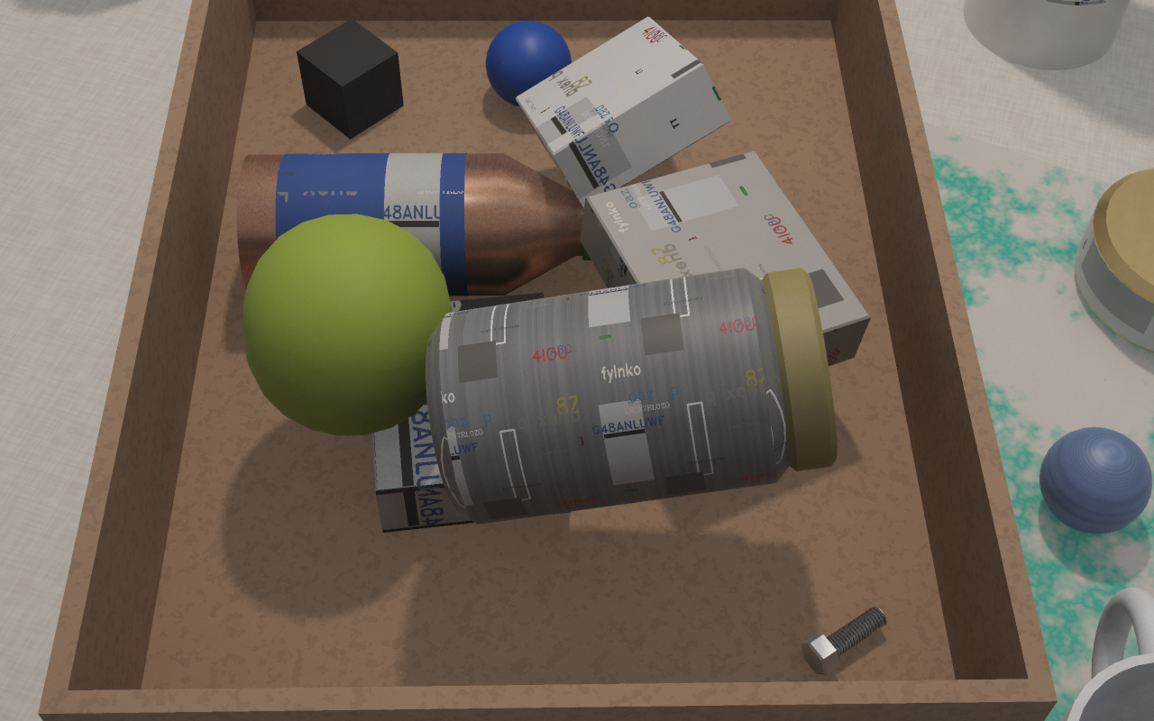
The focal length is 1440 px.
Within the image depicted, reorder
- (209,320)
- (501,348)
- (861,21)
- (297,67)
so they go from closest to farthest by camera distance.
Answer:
(501,348)
(209,320)
(861,21)
(297,67)

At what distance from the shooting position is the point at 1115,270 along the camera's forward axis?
58.6 cm

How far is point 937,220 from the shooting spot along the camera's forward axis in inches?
21.39

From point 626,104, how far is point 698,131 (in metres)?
0.031

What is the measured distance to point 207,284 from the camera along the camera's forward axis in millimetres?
607

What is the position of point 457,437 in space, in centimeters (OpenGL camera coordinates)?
(-3.7, -2.4, -44.8)

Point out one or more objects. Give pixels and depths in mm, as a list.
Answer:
- ball (524, 58): 649 mm

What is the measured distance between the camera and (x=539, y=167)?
25.86 inches

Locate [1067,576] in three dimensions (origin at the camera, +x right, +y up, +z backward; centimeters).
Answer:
(18.3, -8.0, -53.7)

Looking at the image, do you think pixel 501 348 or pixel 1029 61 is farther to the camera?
pixel 1029 61

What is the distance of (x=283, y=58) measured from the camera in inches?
27.50

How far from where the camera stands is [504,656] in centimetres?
51.2

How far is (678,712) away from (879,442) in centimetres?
18.1

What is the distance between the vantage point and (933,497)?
1.759 ft

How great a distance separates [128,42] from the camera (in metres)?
0.708

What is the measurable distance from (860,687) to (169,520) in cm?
26.5

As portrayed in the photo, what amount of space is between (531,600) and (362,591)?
62 mm
